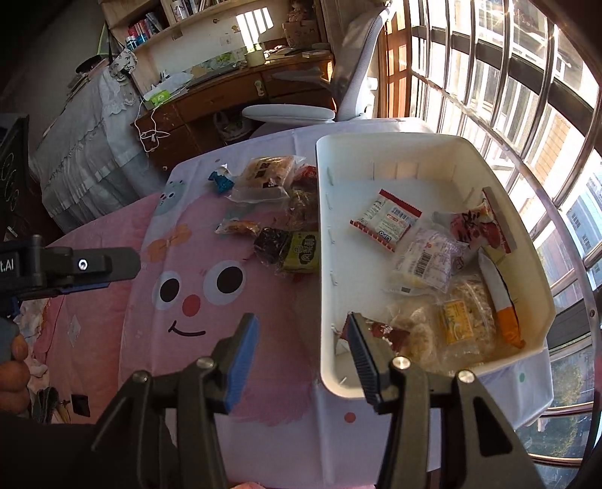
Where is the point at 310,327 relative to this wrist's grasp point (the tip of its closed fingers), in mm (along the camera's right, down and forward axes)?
(9, 43, 129)

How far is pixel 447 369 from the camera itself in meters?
0.171

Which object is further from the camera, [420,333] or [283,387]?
[283,387]

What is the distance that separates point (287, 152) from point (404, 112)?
677mm

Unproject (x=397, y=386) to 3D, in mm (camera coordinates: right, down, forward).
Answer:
(34, 46, 69)

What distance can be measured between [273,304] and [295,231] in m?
0.101

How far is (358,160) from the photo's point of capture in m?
0.326

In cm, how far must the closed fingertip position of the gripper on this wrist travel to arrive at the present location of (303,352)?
13.6

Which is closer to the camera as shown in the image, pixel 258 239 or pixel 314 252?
pixel 314 252

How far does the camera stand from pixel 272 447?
0.630ft

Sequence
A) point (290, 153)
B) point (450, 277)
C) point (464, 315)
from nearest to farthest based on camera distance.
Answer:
point (464, 315) → point (450, 277) → point (290, 153)

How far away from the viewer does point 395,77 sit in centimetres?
61.7

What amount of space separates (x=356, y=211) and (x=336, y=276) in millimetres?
108

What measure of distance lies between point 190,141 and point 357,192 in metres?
1.232

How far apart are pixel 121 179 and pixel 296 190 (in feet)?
5.062

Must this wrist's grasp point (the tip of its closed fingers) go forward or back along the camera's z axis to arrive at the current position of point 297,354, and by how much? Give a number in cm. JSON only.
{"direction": "forward", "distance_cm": 11.6}

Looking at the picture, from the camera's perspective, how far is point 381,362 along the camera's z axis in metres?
0.077

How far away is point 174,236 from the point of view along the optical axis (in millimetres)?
384

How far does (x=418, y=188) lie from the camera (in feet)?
1.083

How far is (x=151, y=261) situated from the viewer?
366mm

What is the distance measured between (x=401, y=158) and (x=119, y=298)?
768mm

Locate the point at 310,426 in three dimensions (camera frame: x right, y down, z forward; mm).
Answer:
(9, 181, 200)

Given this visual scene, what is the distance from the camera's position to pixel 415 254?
0.782 feet

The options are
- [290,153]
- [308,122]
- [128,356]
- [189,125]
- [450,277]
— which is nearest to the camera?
[450,277]

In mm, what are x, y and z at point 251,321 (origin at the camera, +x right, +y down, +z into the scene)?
(-24, 30, 106)

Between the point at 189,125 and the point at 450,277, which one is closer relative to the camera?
the point at 450,277

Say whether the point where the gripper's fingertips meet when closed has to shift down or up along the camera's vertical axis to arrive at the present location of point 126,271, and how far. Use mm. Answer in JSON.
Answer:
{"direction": "up", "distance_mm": 29}
